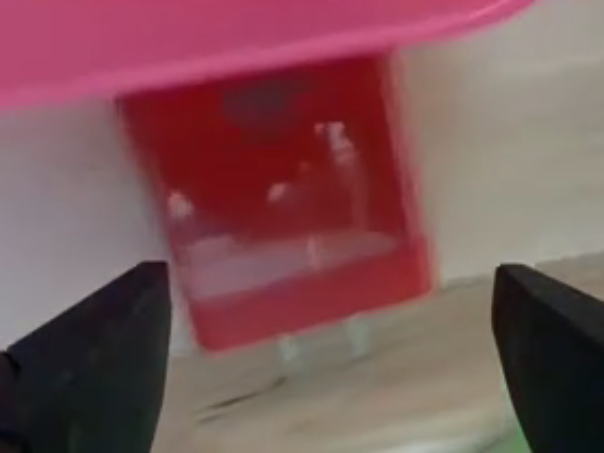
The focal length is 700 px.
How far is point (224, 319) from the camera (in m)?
0.122
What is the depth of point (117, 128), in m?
0.136
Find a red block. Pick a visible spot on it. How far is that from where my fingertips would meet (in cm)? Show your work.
Where the fingertips would meet: pixel (326, 300), depth ≈ 11.0 cm
Red block: pixel (280, 193), depth ≈ 11.5 cm
Forward = object depth - fingertip depth = 11.5 - 11.0 = 0.5 cm
Right of the fingertips ≈ -0.7 cm
Down from the fingertips ≈ -1.6 cm
Distance = sqrt(forward^2 + right^2 + down^2) = sqrt(0.5^2 + (-0.7)^2 + (-1.6)^2) = 1.8 cm
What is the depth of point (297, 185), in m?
0.115
